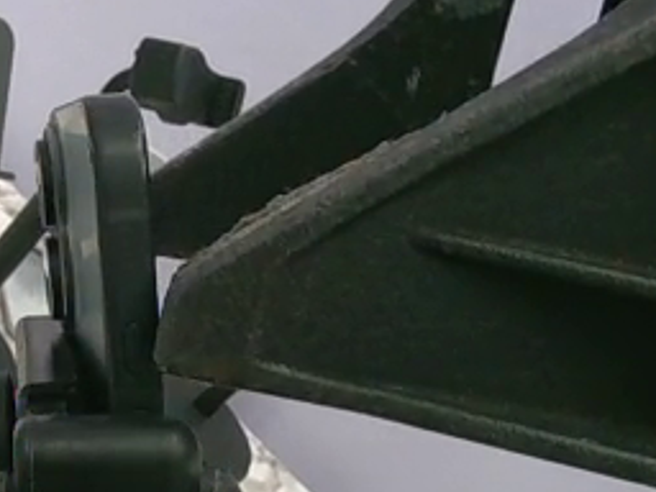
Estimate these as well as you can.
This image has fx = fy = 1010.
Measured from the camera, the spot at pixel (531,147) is 132 mm away.
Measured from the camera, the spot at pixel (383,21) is 232 mm away.
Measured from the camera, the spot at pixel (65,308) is 145 mm away.
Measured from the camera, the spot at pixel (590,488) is 790 mm away.
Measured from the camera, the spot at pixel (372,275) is 131 mm away.
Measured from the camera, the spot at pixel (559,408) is 138 mm away.
